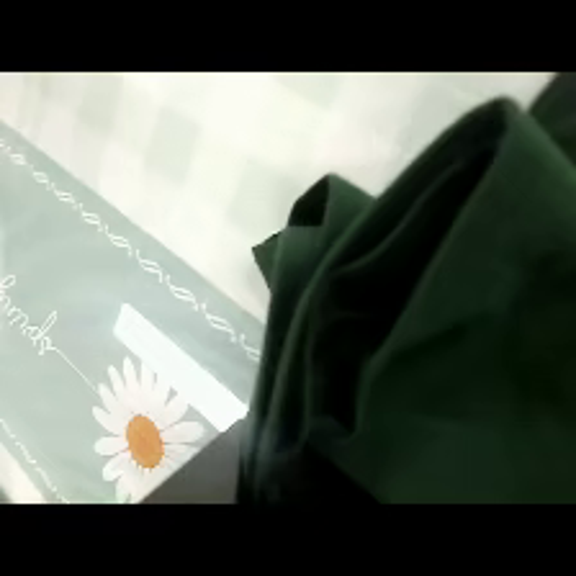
Which is further off, the surface at (x=68, y=392) or the surface at (x=340, y=91)?
A) the surface at (x=340, y=91) B) the surface at (x=68, y=392)
Answer:
B
How far does the camera sit from the surface at (x=75, y=322)?
A) 736 millimeters B) 1168 millimeters C) 464 millimeters D) 292 millimeters
Answer:
C
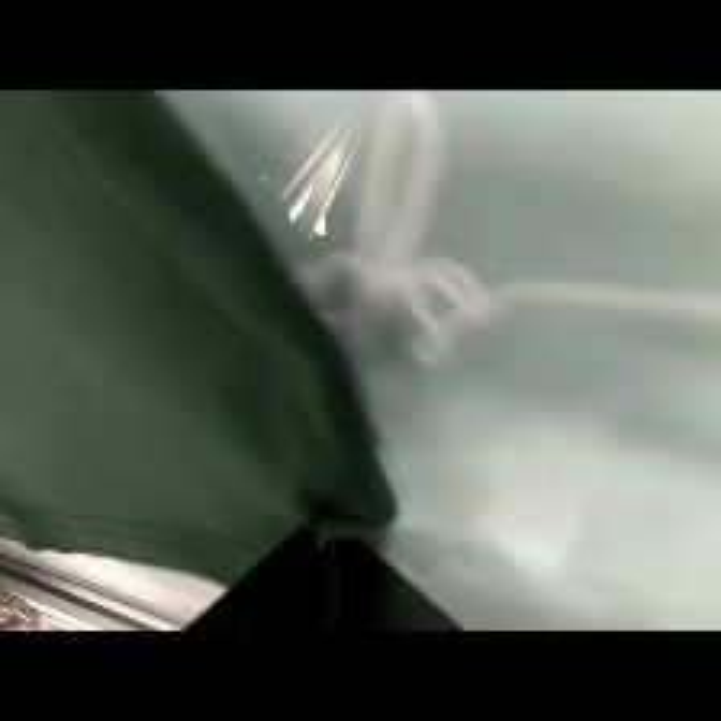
Which is further off, the surface at (x=516, y=146) or the surface at (x=210, y=143)?
A) the surface at (x=210, y=143) B) the surface at (x=516, y=146)
Answer:
A
How far does the camera sit from the surface at (x=552, y=252)?
A) 219 millimeters B) 112 millimeters
Answer:
B
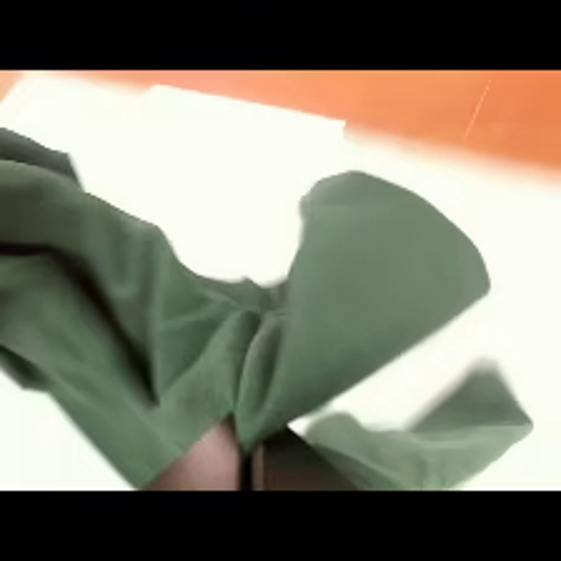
How far does the camera sit from the surface at (x=484, y=166)?
A) 5370 millimeters B) 1281 millimeters C) 2623 millimeters D) 625 millimeters
Answer:
D
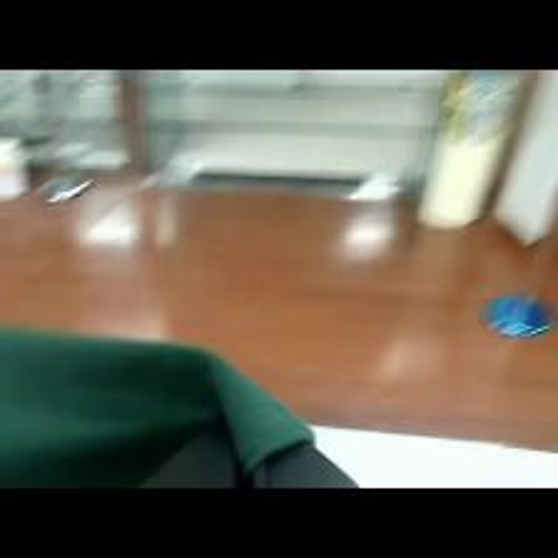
How far does the camera sit from the surface at (x=183, y=462)?
A) 144 millimeters B) 469 millimeters C) 260 millimeters
Answer:
A
